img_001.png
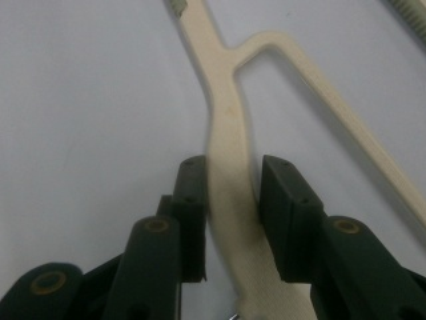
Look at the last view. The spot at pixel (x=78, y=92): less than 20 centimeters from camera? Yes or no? yes
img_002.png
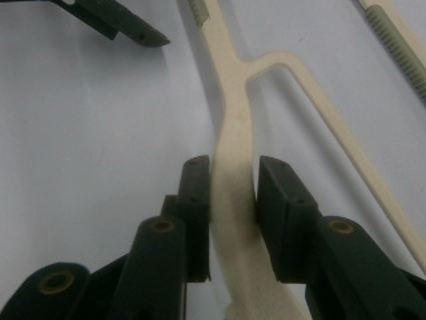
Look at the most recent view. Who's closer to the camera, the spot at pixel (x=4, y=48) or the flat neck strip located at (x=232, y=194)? the flat neck strip located at (x=232, y=194)
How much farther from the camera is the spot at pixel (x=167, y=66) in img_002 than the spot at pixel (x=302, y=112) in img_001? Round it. 2 centimeters
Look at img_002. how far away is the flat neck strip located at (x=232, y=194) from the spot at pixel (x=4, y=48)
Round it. about 13 centimeters
